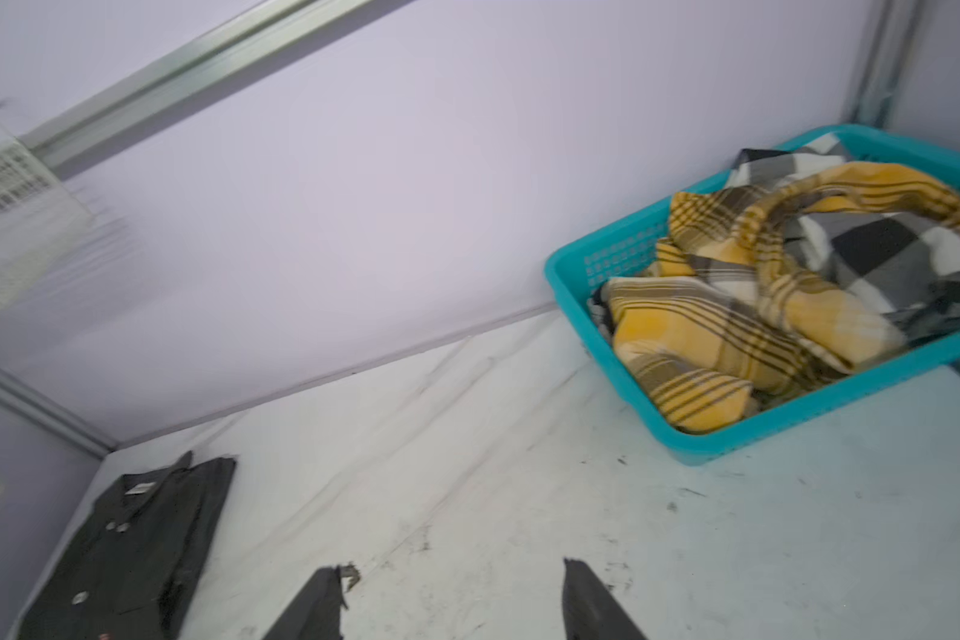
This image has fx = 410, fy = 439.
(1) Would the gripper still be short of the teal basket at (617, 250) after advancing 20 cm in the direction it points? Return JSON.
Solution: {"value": true}
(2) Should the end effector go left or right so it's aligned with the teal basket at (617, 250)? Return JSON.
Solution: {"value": "right"}
